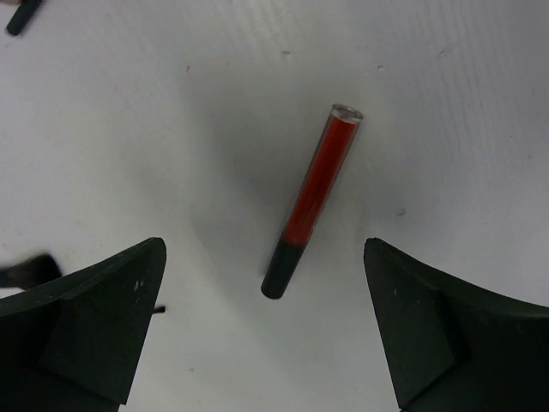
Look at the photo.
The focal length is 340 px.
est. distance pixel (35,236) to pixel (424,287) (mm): 211
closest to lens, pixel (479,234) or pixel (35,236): pixel (479,234)
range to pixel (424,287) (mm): 91
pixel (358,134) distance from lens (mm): 139
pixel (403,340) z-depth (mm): 107
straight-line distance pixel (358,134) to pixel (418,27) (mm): 43
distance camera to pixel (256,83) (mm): 134
